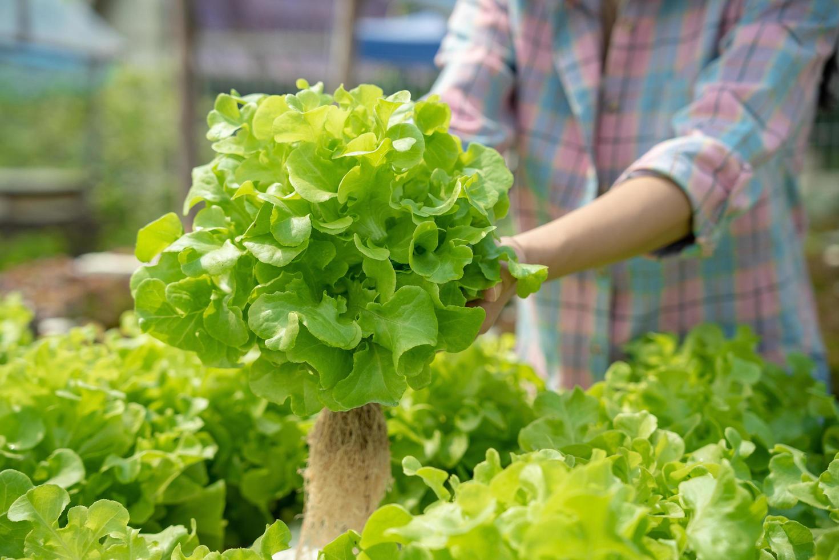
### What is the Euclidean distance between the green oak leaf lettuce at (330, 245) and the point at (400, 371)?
about 3.7 inches

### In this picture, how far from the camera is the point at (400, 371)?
about 30.1 inches

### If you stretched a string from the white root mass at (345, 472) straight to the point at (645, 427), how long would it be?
about 8.6 inches

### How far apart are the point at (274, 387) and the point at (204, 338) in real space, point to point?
about 2.3 inches

